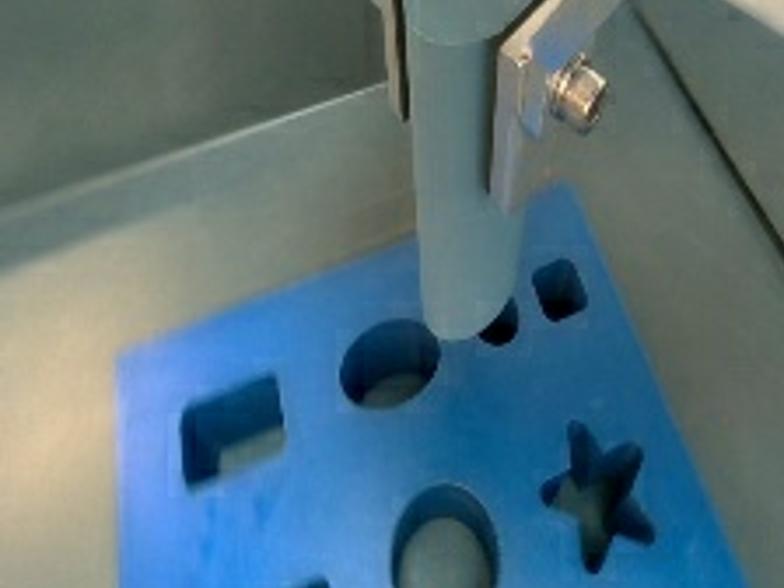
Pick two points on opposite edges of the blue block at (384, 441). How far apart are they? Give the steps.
True span ≈ 23.8 cm
Endpoints: (120, 441), (680, 441)
Span in the image = 680 − 120 = 560 px
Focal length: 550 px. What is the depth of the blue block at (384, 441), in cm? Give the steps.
Distance = focal length × true span / span in the image = 550 × 23.8 / 560 = 23.4 cm
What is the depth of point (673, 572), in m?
0.210
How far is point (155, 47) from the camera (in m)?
0.320
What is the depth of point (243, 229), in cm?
33.4
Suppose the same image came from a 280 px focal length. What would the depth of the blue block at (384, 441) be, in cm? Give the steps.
Distance = focal length × true span / span in the image = 280 × 23.8 / 560 = 11.9 cm
